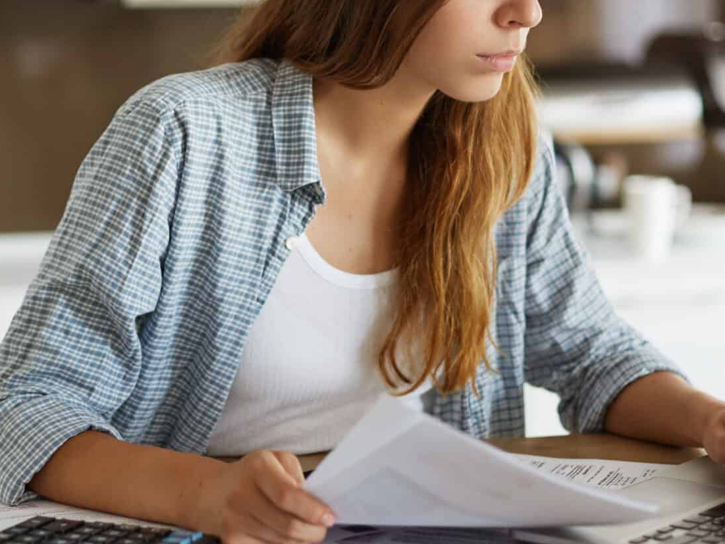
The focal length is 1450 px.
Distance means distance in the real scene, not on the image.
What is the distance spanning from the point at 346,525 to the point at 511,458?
228 millimetres

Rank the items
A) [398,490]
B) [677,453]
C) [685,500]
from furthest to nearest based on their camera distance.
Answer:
[677,453] → [685,500] → [398,490]

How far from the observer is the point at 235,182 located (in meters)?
1.42

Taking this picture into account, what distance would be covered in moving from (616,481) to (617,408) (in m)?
0.25

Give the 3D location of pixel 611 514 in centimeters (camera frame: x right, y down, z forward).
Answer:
(17, 16, 98)

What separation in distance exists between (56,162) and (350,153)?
190 cm

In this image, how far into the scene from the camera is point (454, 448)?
3.06 feet

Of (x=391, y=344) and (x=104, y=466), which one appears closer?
(x=104, y=466)

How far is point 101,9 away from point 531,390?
4.29 feet

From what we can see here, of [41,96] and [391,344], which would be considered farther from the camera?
[41,96]

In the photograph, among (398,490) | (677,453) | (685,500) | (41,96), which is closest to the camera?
(398,490)

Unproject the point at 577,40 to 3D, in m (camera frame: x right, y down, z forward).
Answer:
(0.53, -0.57, 3.56)

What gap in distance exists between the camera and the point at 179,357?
1.44m

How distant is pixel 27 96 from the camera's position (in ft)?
10.8

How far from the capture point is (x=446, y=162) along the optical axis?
157cm

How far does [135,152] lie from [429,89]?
0.33 meters

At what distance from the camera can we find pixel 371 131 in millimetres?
1567

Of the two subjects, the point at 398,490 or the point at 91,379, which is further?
the point at 91,379

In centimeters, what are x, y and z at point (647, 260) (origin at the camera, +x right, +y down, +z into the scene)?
(60, -2, 308)

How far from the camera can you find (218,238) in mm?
1410

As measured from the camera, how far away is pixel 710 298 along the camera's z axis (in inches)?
122

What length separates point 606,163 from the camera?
11.8 feet

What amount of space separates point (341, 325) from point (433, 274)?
0.11m
